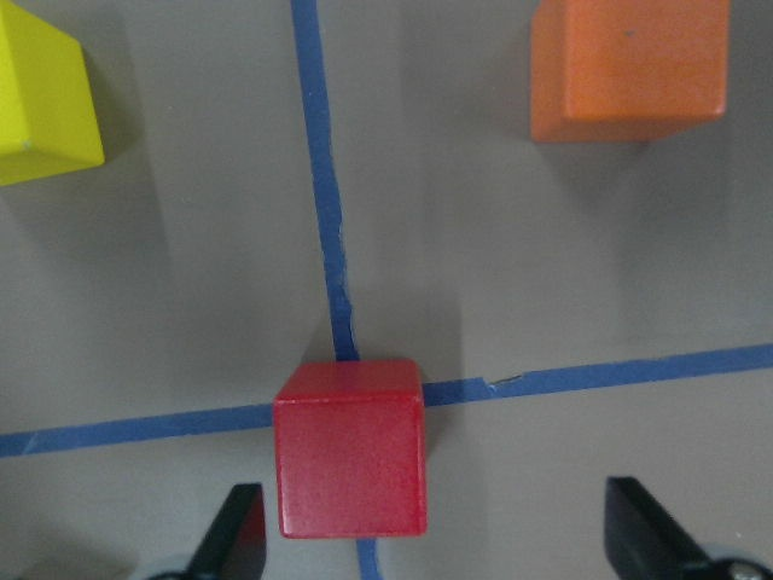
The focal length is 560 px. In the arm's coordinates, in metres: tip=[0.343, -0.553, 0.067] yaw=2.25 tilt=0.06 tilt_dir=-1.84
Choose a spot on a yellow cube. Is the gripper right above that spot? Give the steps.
Yellow cube: pixel (50, 129)
Going straight down, the gripper lands at: (429, 466)
Offset right in the image ≈ -0.125 m
Offset up in the image ≈ 0.113 m
Image right, in the arm's axes = (cos(yaw), sin(yaw)) = (cos(2.25), sin(2.25)) = (-0.628, 0.778)
Image up, in the arm's axes = (-sin(yaw), cos(yaw)) = (-0.778, -0.628)
Move = offset right * image right + offset up * image up = -0.125 * (-0.628, 0.778) + 0.113 * (-0.778, -0.628) = (-0.009, -0.168) m
Goal = tip + move = (0.343, -0.553) + (-0.009, -0.168) = (0.334, -0.721) m
Length of the move = sqrt((-0.009)^2 + (-0.168)^2) = 0.168 m
Lined up (within 0.02 m)? 0.168 >= 0.02, so no
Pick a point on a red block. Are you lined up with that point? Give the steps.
Red block: pixel (347, 417)
Going straight down, the gripper lands at: (429, 466)
Offset right in the image ≈ -0.027 m
Offset up in the image ≈ 0.016 m
Image right, in the arm's axes = (cos(yaw), sin(yaw)) = (cos(2.25), sin(2.25)) = (-0.628, 0.778)
Image up, in the arm's axes = (-sin(yaw), cos(yaw)) = (-0.778, -0.628)
Move = offset right * image right + offset up * image up = -0.027 * (-0.628, 0.778) + 0.016 * (-0.778, -0.628) = (0.005, -0.031) m
Goal = tip + move = (0.343, -0.553) + (0.005, -0.031) = (0.348, -0.584) m
Length of the move = sqrt(0.005^2 + (-0.031)^2) = 0.031 m
Lined up (within 0.02 m)? 0.031 >= 0.02, so no
